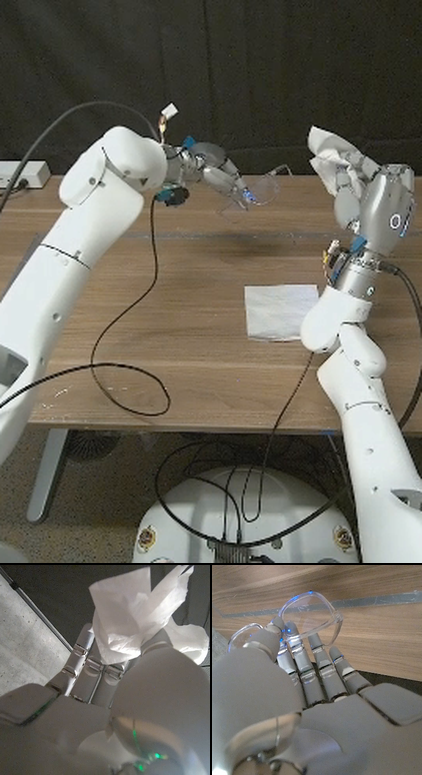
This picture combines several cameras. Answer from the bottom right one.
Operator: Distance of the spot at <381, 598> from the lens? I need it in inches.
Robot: That's 10.7 inches.
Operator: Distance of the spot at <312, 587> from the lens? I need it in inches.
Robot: That's 11.6 inches.
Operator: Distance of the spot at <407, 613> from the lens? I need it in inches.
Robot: That's 11.1 inches.
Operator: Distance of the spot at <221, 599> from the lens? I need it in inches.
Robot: That's 17.2 inches.
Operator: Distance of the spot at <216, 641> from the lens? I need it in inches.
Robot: That's 25.5 inches.
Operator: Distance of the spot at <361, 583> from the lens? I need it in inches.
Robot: That's 10.2 inches.
